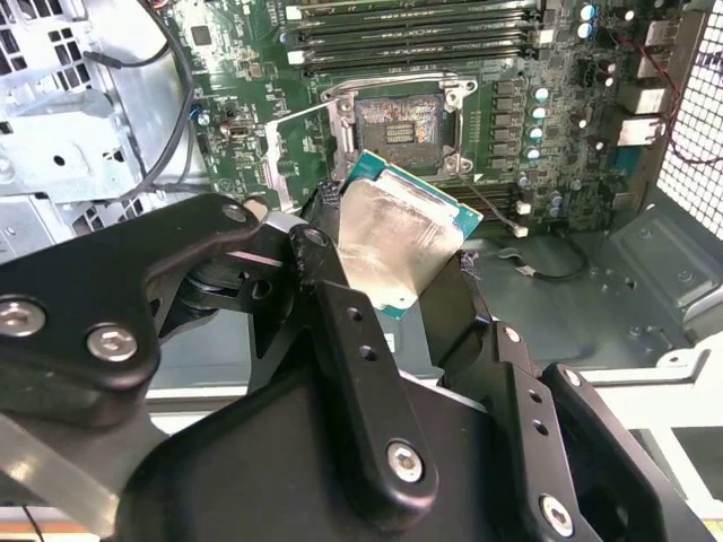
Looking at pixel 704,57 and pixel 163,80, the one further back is pixel 163,80.
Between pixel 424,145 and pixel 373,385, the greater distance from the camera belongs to pixel 424,145.
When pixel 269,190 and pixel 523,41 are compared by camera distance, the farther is pixel 269,190.
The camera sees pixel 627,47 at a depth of 27.0 centimetres.
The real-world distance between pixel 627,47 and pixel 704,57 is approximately 4.4 centimetres.
